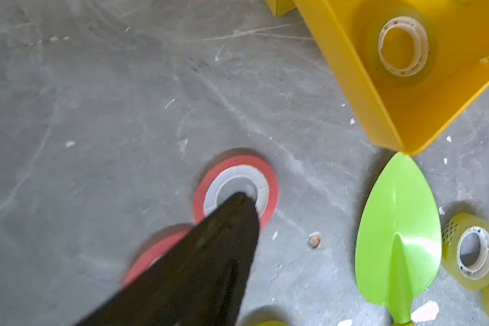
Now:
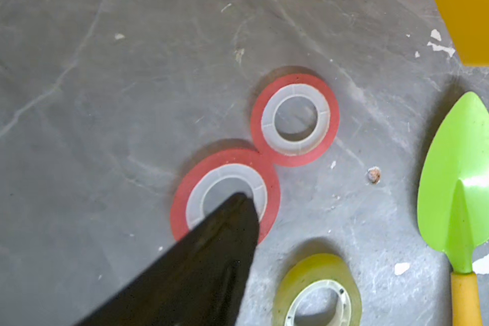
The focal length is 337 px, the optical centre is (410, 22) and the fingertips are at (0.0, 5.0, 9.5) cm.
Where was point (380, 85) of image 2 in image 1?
[318, 155]
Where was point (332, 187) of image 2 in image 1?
[274, 257]
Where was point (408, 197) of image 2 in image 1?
[347, 257]
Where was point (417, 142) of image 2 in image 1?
[355, 203]
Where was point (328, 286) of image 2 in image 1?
out of view
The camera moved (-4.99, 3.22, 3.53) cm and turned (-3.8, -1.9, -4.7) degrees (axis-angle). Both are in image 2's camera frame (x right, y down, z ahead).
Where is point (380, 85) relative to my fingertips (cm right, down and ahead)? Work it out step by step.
Same point in image 1: (318, 155)
Lens distortion: small
Corrected for the turn = (318, 155) rotated by (3.8, 1.9, 4.7) degrees = (323, 122)
Shift in x = 323 - 380 = -57 px
Pixels from centre = 323 - 410 = -87 px
Depth = (focal length * move right - pixels from centre * move ahead) / shift = (337 * (-4.99) - (-87) * 3.53) / (-57) = (-1681.63 - (-307.11)) / (-57) = -1374.52 / (-57) = 24.1 cm
Right of the camera ≈ -2.1 cm
Down from the camera ≈ 4.2 cm
Offset = (right, down, depth) - fingertips = (-2.1, 4.2, 24.1) - (0.0, 5.0, 9.5) = (-2.1, -0.8, 14.6) cm
Between the fingers? no
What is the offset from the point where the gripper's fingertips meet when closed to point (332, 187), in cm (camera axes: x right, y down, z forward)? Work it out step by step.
Same point in image 1: (274, 257)
Lens distortion: small
Corrected for the turn = (274, 257) rotated by (3.8, 1.9, 4.7) degrees = (275, 212)
Shift in x = 275 - 332 = -57 px
Pixels from centre = 275 - 410 = -135 px
Depth = (focal length * move right - pixels from centre * move ahead) / shift = (337 * (-4.99) - (-135) * 3.53) / (-57) = (-1681.63 - (-476.55)) / (-57) = -1205.08 / (-57) = 21.1 cm
Right of the camera ≈ -4.9 cm
Down from the camera ≈ 9.7 cm
Offset = (right, down, depth) - fingertips = (-4.9, 9.7, 21.1) - (0.0, 5.0, 9.5) = (-4.9, 4.7, 11.6) cm
Between the fingers? no
